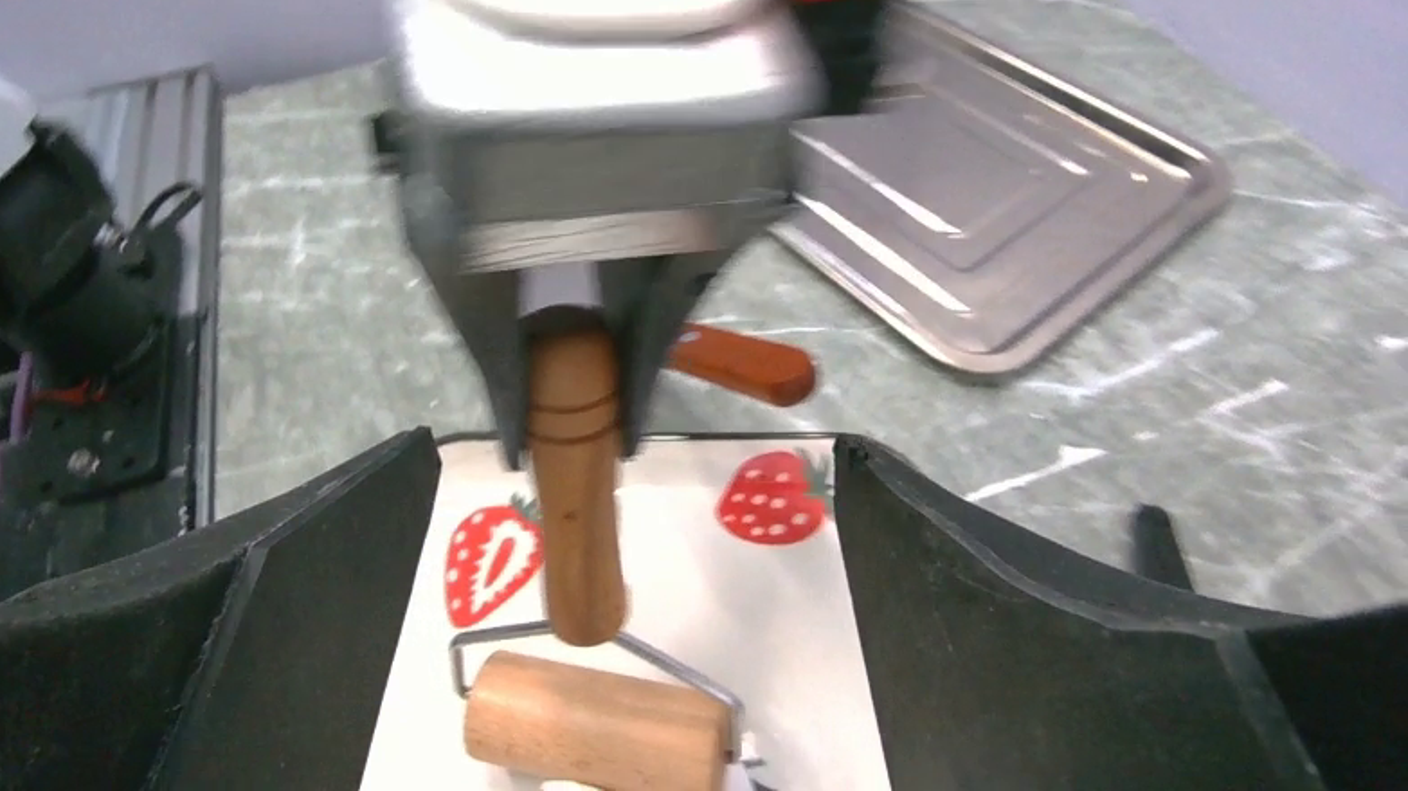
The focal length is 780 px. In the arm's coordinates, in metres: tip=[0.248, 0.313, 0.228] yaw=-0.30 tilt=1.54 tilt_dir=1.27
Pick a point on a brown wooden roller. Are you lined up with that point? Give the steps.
Brown wooden roller: at (614, 732)
Spot straight below the gripper: (628, 453)
Error right in the image ≈ -0.024 m
Error up in the image ≈ -0.012 m
Image right, in the arm's axes = (cos(yaw), sin(yaw)) = (cos(-0.30), sin(-0.30)) = (0.955, -0.296)
Image up, in the arm's axes = (-sin(yaw), cos(yaw)) = (0.296, 0.955)
Move = error right * image right + error up * image up = -0.024 * (0.955, -0.296) + (-0.012) * (0.296, 0.955) = (-0.026, -0.004) m
Goal = tip + move = (0.248, 0.313) + (-0.026, -0.004) = (0.222, 0.309) m
Distance to move = sqrt((-0.026)^2 + (-0.004)^2) = 0.026 m
Lined up (within 0.02 m)? 0.026 >= 0.02, so no
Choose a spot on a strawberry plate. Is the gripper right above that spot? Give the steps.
Strawberry plate: at (726, 528)
Spot straight below the gripper: (628, 453)
Error right in the image ≈ 0.020 m
Error up in the image ≈ 0.088 m (measured parallel to the ground, though from here the point appears below the landing spot)
Image right, in the arm's axes = (cos(yaw), sin(yaw)) = (cos(-0.30), sin(-0.30)) = (0.955, -0.296)
Image up, in the arm's axes = (-sin(yaw), cos(yaw)) = (0.296, 0.955)
Move = error right * image right + error up * image up = 0.020 * (0.955, -0.296) + 0.088 * (0.296, 0.955) = (0.045, 0.078) m
Goal = tip + move = (0.248, 0.313) + (0.045, 0.078) = (0.293, 0.391) m
Distance to move = sqrt(0.045^2 + 0.078^2) = 0.090 m
Lined up (within 0.02 m)? 0.090 >= 0.02, so no
